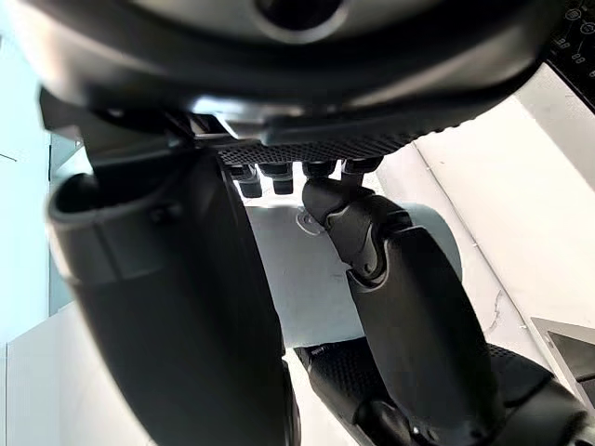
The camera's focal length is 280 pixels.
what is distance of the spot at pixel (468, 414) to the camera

Roughly 81 mm from the viewpoint.

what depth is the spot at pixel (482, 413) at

Somewhere near 81 mm.

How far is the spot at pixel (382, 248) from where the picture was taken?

Its depth is about 88 mm.

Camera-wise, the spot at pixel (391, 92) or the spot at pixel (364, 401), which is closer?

The closer one is the spot at pixel (391, 92).

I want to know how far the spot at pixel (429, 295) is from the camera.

That's 82 mm.

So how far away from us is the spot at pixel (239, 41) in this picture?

About 42 mm from the camera.

